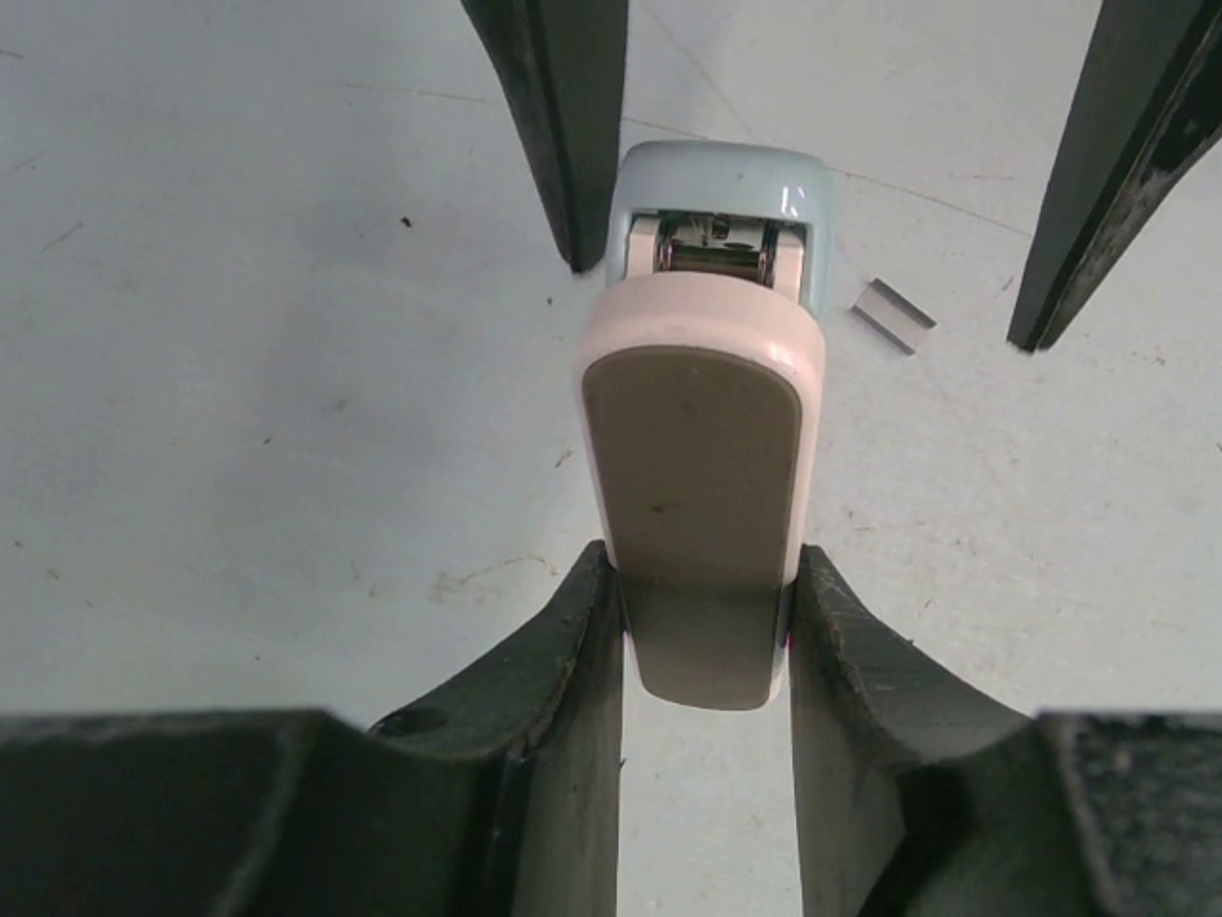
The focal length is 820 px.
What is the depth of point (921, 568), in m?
0.28
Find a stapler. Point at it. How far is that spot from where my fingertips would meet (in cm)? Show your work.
Where the fingertips would meet: pixel (711, 559), depth ≈ 14.9 cm
Stapler: pixel (701, 339), depth ≈ 8.6 cm
Forward = object depth - fingertip depth = 8.6 - 14.9 = -6.3 cm
Right of the fingertips ≈ 0.0 cm
Down from the fingertips ≈ -3.0 cm
Total distance = √(forward² + right² + down²) = √((-6.3)² + 0.0² + (-3.0)²) = 7.0 cm
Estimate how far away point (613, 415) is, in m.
0.10
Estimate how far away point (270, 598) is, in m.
0.27
